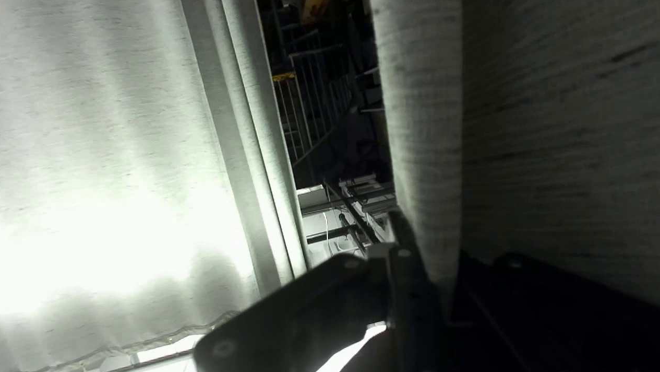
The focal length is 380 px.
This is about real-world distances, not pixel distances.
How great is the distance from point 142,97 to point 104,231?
1.444ft

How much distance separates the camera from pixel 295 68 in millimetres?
4576

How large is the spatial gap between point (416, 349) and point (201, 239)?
1286mm

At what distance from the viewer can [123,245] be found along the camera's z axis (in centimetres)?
123.8

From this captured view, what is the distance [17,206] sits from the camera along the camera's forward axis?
1.169 meters

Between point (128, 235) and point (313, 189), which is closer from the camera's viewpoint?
point (128, 235)

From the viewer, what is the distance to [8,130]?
1.138 metres

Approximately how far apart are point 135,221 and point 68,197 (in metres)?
0.204

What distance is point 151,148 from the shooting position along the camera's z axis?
1.207m

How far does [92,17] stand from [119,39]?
9.5cm

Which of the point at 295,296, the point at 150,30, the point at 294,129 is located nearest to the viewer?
the point at 295,296

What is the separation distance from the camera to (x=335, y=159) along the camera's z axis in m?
4.813

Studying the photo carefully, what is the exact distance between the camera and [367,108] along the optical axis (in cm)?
449.1

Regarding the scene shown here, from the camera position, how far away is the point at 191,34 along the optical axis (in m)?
1.176

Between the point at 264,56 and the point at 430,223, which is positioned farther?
the point at 264,56

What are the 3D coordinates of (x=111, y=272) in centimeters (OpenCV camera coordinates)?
(-70.5, 28.2, 124.4)

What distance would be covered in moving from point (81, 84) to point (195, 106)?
0.333m

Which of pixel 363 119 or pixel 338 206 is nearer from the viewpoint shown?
pixel 338 206

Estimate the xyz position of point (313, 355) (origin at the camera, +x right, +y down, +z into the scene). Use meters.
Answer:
(-0.005, 0.047, 0.106)

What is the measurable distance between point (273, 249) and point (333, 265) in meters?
1.217

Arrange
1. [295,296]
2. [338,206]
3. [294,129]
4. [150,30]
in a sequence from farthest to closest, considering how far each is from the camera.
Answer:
1. [294,129]
2. [338,206]
3. [150,30]
4. [295,296]

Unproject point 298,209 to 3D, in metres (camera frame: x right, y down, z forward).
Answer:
(-0.107, 0.080, 1.284)

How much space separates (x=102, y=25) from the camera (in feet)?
3.747
